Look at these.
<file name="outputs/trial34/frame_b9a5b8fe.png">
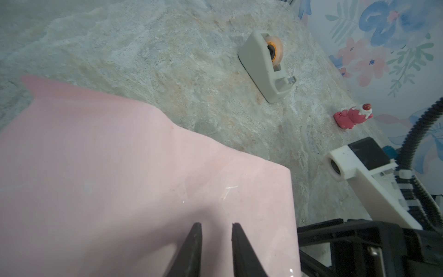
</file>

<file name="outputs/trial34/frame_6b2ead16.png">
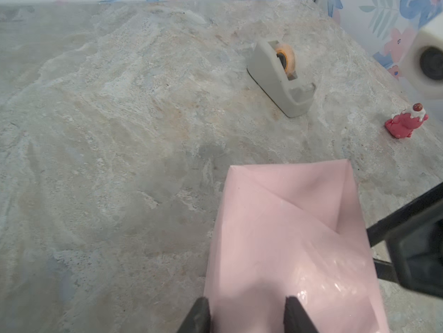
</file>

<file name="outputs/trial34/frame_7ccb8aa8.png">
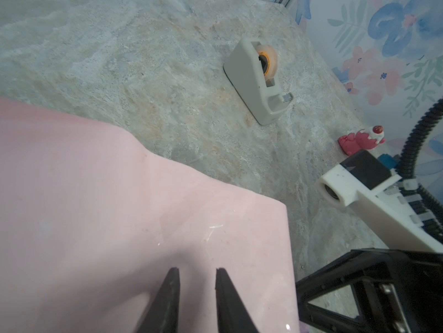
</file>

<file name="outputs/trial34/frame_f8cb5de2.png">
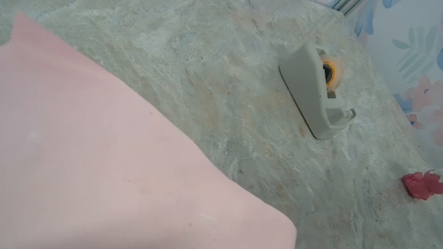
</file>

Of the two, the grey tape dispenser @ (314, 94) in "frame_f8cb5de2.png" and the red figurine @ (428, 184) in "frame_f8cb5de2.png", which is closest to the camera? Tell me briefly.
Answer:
That would be the grey tape dispenser.
